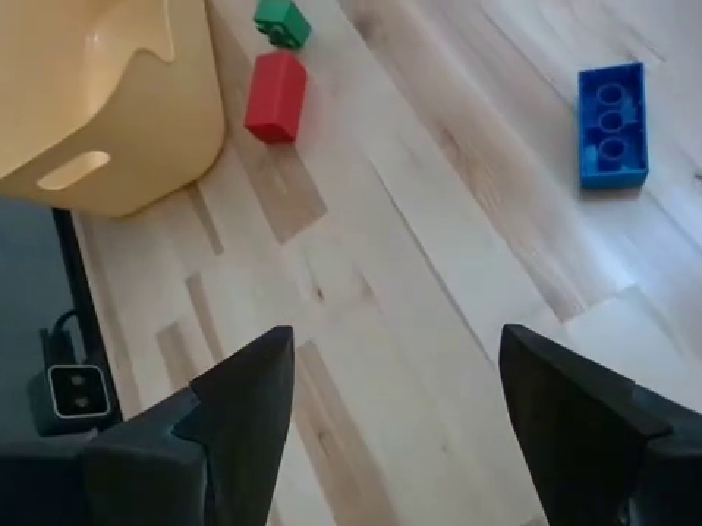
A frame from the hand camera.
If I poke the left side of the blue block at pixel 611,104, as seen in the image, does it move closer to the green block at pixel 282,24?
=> No.
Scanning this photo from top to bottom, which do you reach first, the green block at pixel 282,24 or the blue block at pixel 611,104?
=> The green block.
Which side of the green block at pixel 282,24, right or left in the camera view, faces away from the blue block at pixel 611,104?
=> Left.
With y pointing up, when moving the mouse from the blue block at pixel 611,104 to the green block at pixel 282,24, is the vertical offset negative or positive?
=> Positive.
